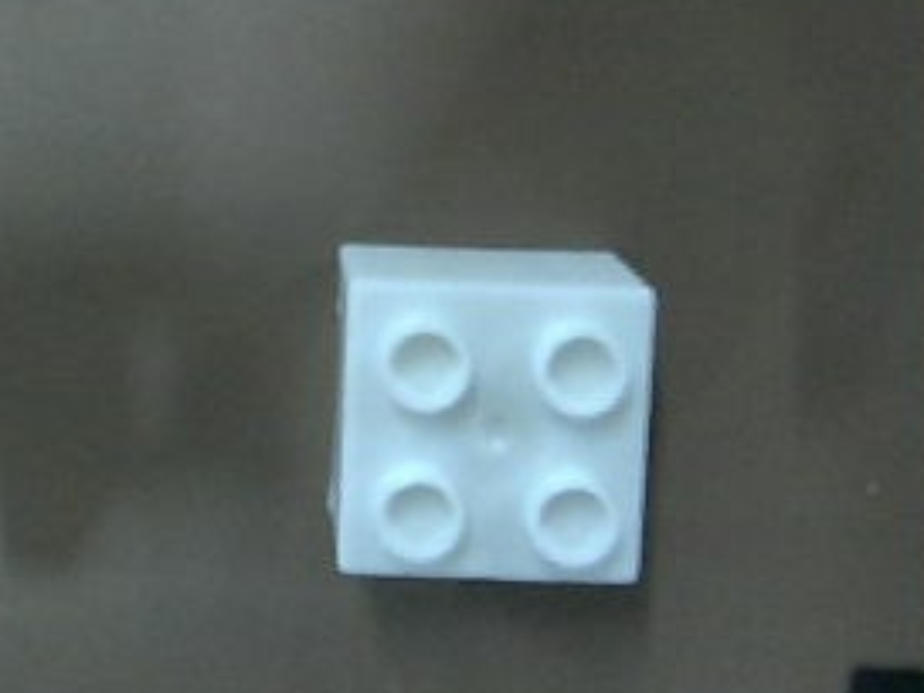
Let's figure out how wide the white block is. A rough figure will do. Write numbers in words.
thirty-two millimetres
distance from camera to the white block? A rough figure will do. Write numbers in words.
one hundred sixty-eight millimetres
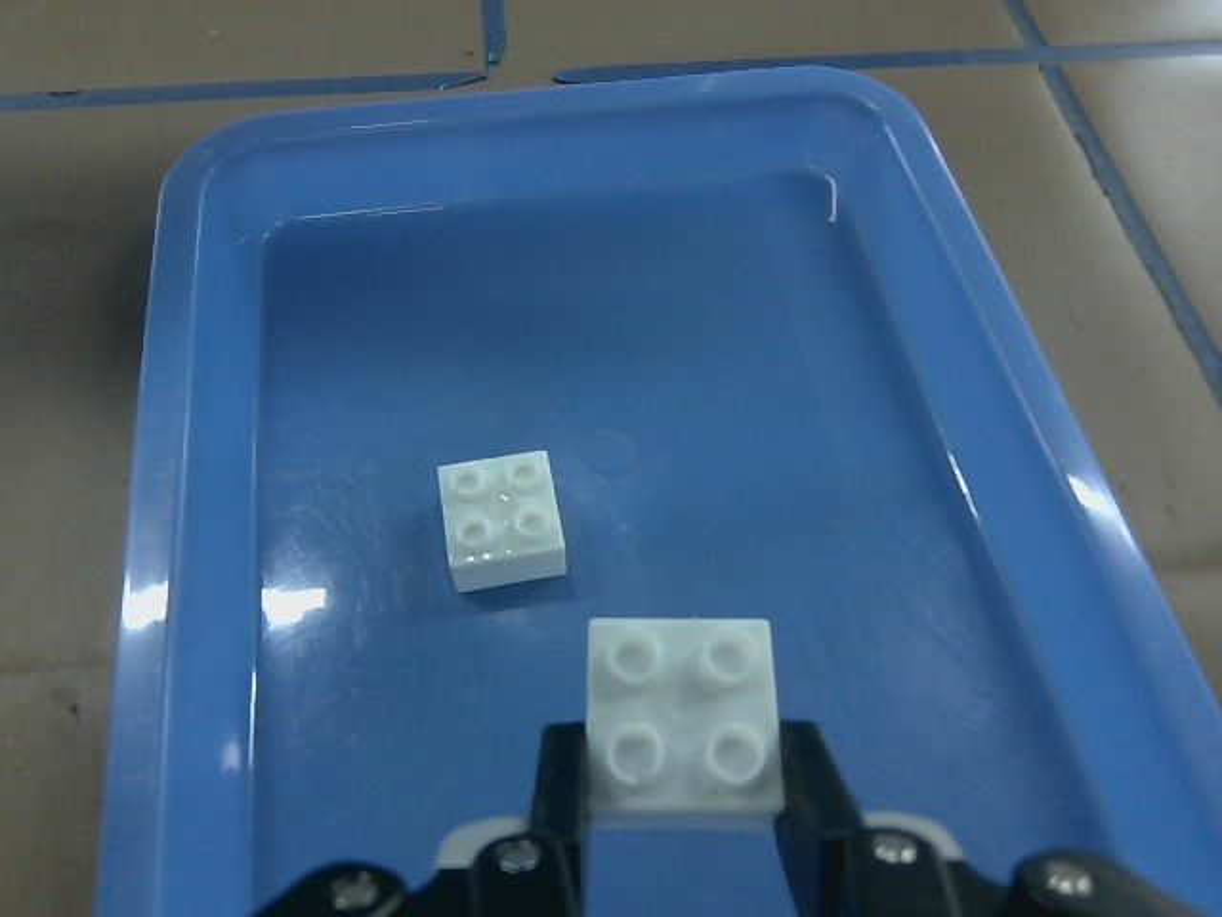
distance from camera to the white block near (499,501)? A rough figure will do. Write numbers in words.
two hundred twenty-three millimetres
